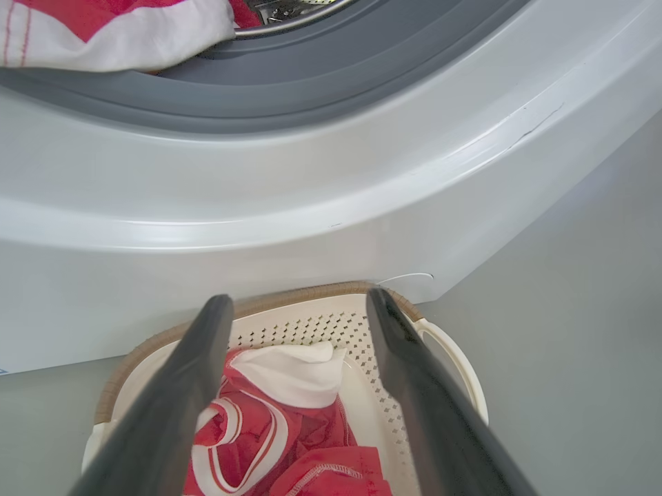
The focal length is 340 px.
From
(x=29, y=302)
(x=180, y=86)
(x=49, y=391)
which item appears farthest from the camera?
(x=49, y=391)

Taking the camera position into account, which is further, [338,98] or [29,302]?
[29,302]

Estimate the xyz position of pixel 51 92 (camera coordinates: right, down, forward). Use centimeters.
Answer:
(-10.7, -5.9, 11.8)

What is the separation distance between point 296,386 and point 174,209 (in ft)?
0.821

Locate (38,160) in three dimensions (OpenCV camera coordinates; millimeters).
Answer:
(-134, -40, 143)

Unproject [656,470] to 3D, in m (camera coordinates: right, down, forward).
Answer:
(0.427, 0.292, 0.451)

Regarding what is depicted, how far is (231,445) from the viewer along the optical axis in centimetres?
29.6

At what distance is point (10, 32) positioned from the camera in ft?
0.332

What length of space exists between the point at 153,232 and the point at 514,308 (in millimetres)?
509

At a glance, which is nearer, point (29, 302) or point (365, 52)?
point (365, 52)

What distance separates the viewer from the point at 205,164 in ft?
0.586

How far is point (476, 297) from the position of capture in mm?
518

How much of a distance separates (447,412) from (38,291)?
0.258 m

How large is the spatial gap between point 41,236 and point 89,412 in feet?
0.804

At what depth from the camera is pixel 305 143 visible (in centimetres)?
18.7

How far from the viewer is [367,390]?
1.302ft

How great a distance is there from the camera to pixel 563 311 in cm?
54.5

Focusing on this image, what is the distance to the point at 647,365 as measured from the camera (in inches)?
20.97

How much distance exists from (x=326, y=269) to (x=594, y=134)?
0.215 meters

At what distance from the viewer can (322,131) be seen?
0.183 m

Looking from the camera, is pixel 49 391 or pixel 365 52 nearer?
pixel 365 52

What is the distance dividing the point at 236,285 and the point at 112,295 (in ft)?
0.297

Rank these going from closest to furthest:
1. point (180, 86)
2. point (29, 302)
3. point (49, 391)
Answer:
1. point (180, 86)
2. point (29, 302)
3. point (49, 391)
